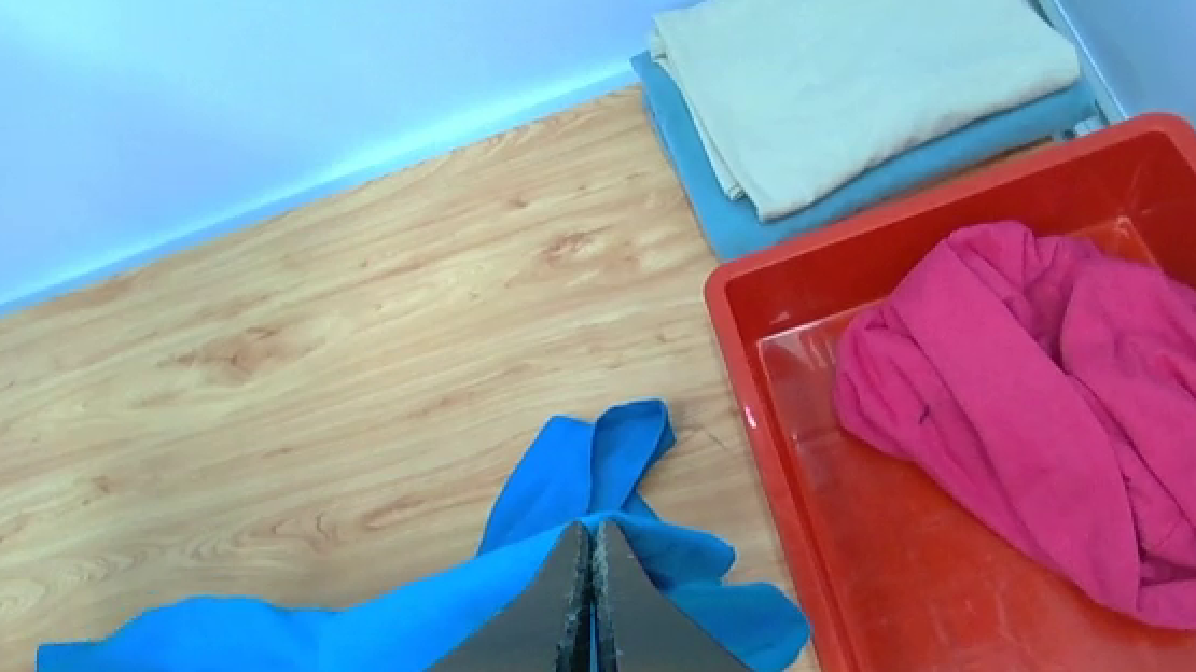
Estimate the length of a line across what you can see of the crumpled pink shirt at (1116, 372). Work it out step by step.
Real size ≈ 17.3 cm
Edges: (1004, 538), (1179, 282)
Apparent size = √((1179 − 1004)² + (538 − 282)²) = 310 px
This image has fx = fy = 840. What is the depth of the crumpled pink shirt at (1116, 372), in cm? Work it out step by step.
Distance = focal length × real size / apparent size = 840 × 17.3 / 310 = 46.9 cm
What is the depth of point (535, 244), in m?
0.689
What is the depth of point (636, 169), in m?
0.689
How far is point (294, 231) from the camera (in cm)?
78.8
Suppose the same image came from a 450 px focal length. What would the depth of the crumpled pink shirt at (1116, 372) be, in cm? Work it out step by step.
Distance = focal length × real size / apparent size = 450 × 17.3 / 310 = 25.1 cm
